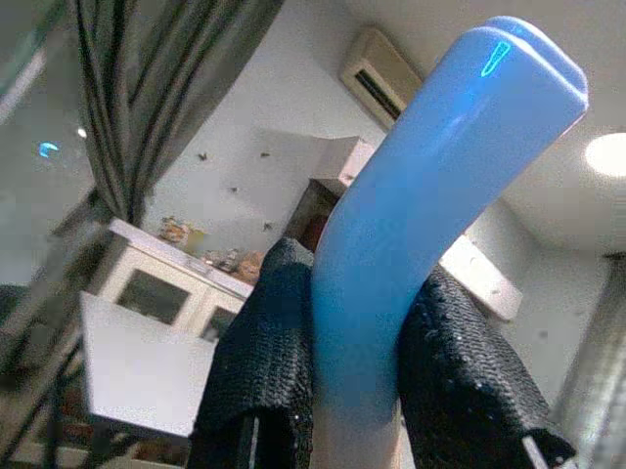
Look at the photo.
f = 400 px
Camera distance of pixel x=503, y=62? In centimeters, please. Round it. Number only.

7

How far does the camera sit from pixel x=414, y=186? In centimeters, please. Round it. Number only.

7

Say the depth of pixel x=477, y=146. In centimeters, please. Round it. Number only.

7

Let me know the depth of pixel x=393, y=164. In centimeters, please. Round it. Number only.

7

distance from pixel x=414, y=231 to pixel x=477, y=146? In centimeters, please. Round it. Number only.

2

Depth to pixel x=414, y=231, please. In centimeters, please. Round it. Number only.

7

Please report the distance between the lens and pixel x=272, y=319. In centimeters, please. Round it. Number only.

6

